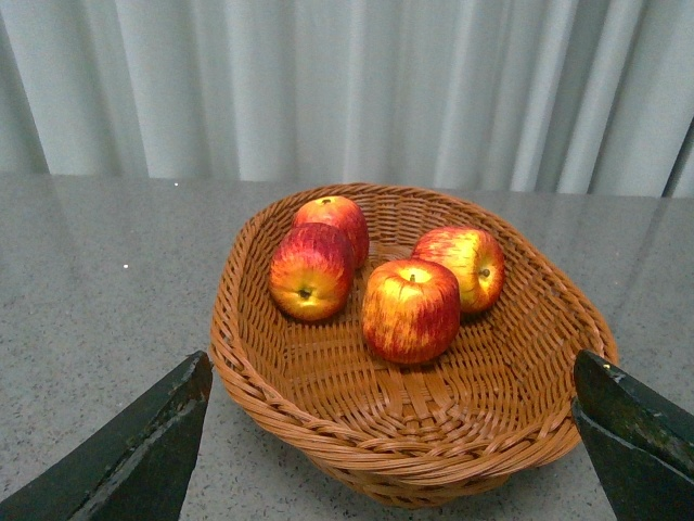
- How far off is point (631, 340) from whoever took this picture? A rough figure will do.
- 36 cm.
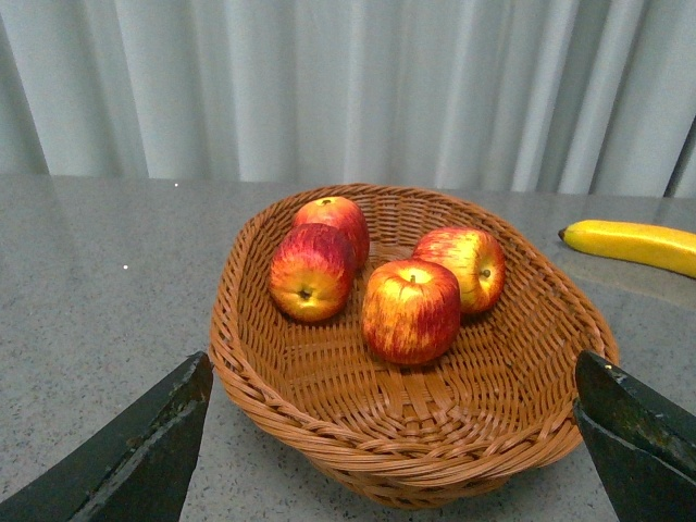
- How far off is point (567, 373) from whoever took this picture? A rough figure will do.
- 25 cm.
